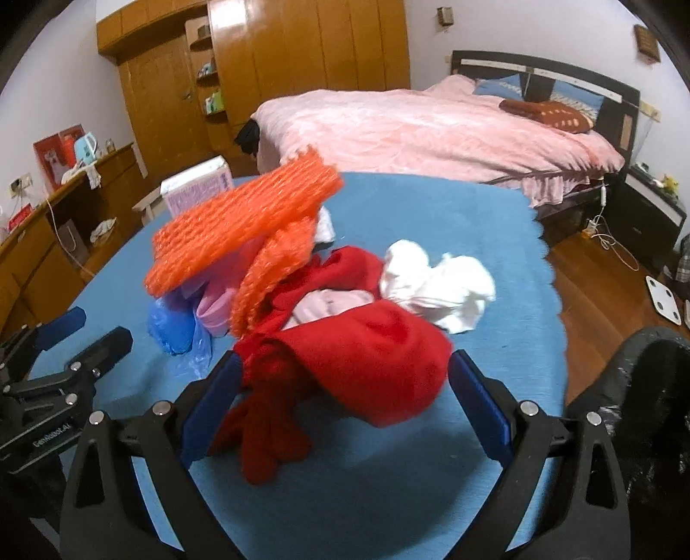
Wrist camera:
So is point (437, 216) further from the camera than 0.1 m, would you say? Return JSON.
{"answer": true}

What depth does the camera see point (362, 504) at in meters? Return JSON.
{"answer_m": 0.097}

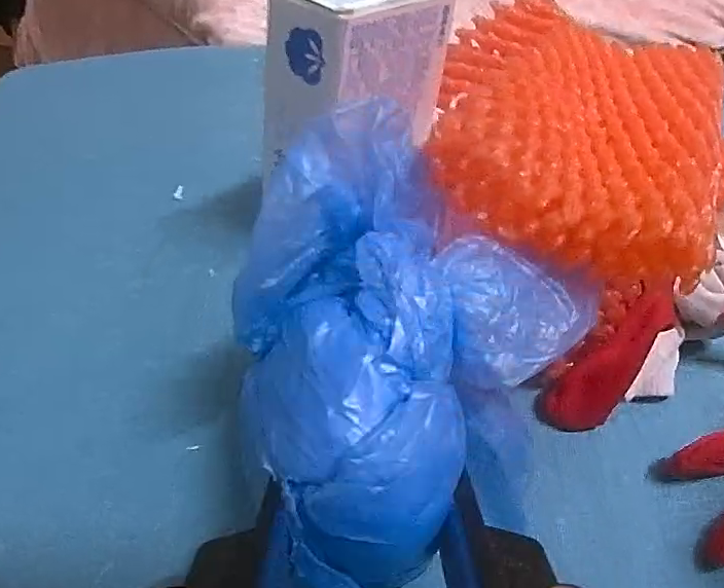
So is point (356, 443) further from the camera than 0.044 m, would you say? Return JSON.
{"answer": true}

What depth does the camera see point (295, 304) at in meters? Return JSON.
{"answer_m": 0.113}

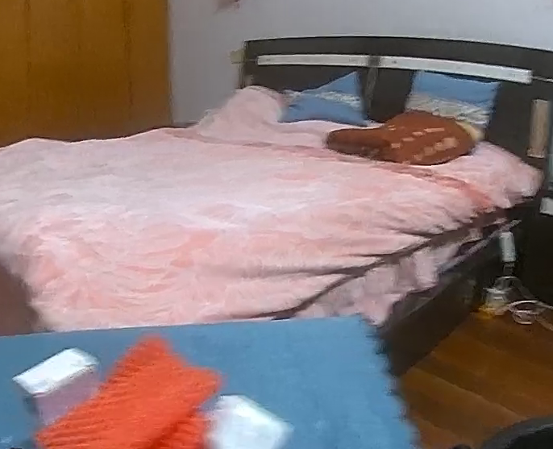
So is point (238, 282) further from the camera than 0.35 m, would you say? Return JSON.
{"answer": true}

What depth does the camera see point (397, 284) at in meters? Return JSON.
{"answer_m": 1.205}

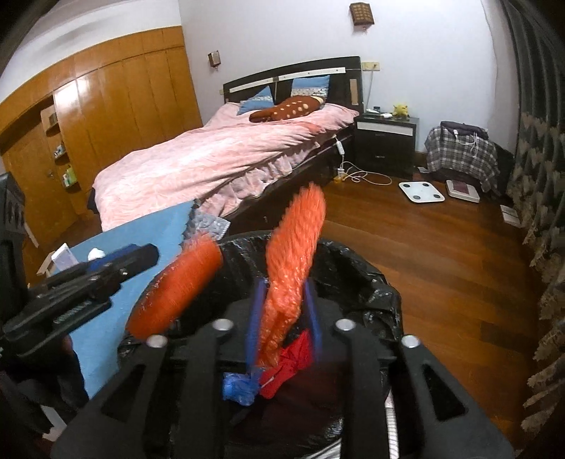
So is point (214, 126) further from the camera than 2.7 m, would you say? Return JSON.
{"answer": false}

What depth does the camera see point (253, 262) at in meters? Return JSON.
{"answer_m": 0.356}

